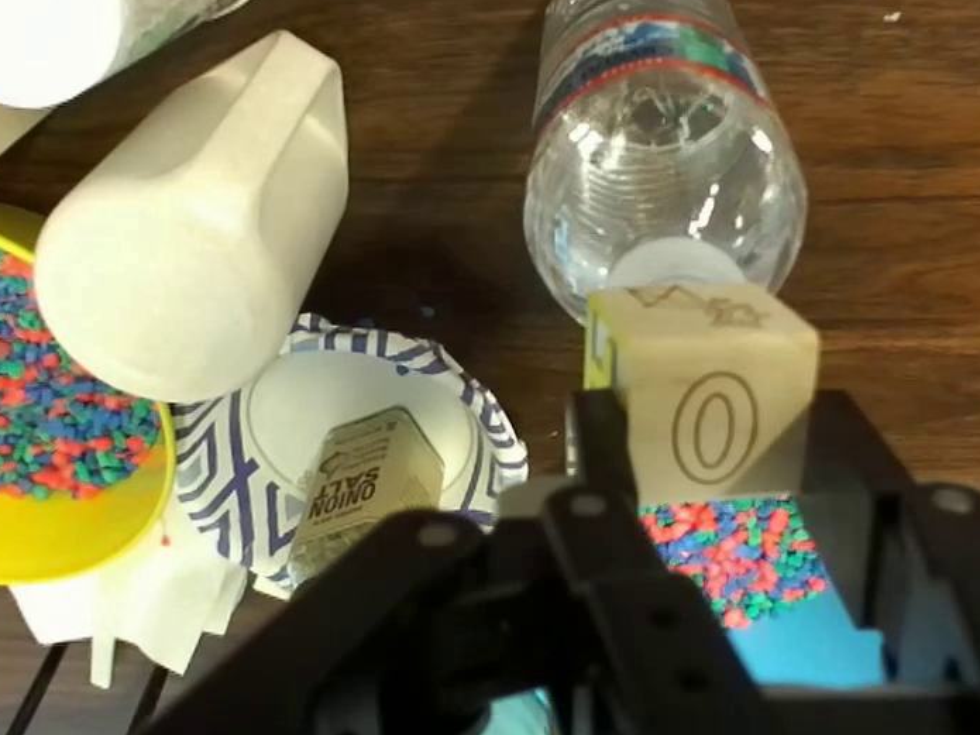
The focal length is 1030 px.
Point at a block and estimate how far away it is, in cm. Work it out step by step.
Location: (700, 350)
Edges: (699, 285), (704, 499)
Size in pixels = sqrt((704 - 699)^2 + (499 - 285)^2) = 214 px
True size ≈ 3.5 cm
Distance from the camera = focal length * true size / size in pixels = 1030 * 3.5 / 214 = 16.8 cm
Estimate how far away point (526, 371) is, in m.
0.445
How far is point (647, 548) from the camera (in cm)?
11.6
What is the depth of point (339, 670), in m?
0.097
